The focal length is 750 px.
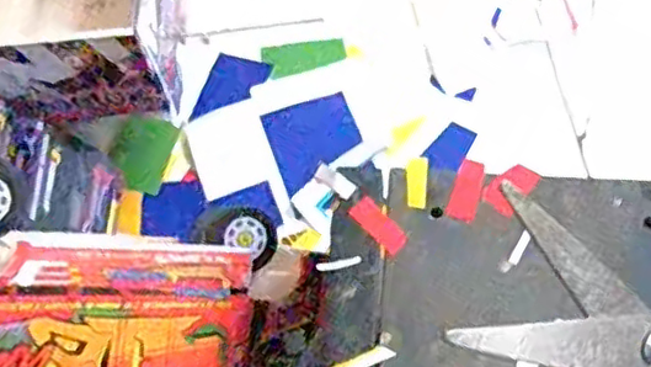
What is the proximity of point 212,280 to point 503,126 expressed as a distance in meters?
0.351

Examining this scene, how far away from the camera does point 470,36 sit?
78.1 centimetres

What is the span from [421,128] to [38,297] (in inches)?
15.49

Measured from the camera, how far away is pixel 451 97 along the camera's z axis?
2.466 ft

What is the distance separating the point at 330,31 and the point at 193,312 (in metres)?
0.387

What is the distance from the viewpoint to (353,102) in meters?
0.756

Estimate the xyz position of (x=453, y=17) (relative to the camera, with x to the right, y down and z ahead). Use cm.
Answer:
(13.9, -17.9, 79.1)

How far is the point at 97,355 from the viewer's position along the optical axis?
0.484m

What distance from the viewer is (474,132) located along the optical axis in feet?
2.404

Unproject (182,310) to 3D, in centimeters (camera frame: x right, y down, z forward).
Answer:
(-9.2, 8.3, 51.4)

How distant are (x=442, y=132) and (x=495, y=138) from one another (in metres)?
0.053

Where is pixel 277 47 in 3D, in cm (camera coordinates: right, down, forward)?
(-4.8, -14.5, 79.9)

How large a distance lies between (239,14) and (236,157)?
6.85 inches

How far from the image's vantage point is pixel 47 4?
0.744 m

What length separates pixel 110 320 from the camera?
1.600 feet

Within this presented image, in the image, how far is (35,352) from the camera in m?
0.464

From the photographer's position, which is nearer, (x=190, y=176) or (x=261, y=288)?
(x=261, y=288)

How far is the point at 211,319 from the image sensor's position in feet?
1.719

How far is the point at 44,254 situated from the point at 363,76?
39.4 centimetres
